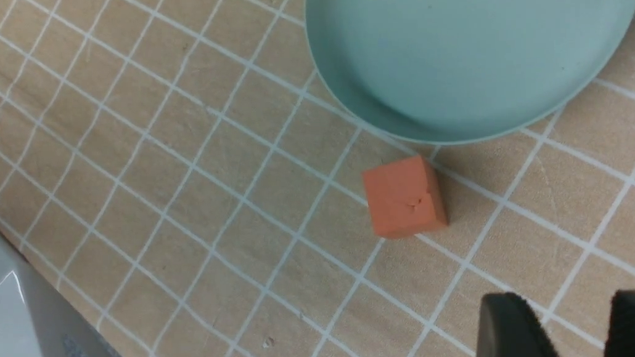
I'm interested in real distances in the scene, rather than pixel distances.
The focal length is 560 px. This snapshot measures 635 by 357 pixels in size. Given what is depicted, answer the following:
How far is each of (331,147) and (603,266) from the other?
166 mm

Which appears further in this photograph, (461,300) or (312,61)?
(312,61)

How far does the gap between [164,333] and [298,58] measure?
0.660 ft

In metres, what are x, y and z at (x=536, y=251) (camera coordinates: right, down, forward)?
(0.115, 0.038, 0.289)

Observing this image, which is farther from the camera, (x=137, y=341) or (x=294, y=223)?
(x=137, y=341)

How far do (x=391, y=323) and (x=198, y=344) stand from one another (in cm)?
12.9

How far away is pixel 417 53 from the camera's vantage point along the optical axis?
337 mm

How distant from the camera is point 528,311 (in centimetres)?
9.9

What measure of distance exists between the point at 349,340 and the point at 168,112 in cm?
20.6

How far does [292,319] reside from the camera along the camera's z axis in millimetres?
337

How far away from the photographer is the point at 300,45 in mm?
372

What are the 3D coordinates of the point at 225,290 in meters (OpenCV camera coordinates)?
(-0.059, 0.072, 0.359)

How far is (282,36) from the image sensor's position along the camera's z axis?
380 millimetres

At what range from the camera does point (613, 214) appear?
278 mm

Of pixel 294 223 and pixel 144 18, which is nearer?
pixel 294 223

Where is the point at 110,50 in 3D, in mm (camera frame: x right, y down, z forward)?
(-158, -97, 440)

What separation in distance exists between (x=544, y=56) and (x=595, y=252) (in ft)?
0.358

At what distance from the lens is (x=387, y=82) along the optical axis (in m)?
0.340

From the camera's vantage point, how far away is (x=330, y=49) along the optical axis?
1.158ft

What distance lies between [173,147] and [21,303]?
179mm

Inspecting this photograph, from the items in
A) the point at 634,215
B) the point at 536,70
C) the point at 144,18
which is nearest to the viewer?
the point at 634,215

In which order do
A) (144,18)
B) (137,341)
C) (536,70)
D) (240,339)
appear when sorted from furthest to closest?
(144,18) > (137,341) > (240,339) > (536,70)

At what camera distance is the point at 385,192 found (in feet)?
0.960
